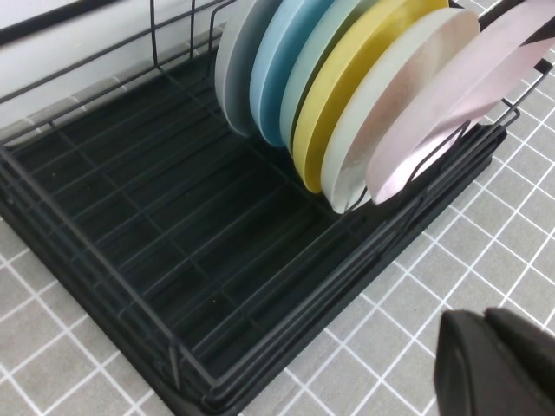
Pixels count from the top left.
Pixel (x=117, y=379) — depth? (Unit: mm) Leave out the unit.
383
camera to the off-white plate at (x=389, y=96) distance pls
(Unit: mm) Leave out the unit.
353
Compute the depth of pixel (x=287, y=32) in camera coordinates. (Unit: mm) Leave out the unit.
373
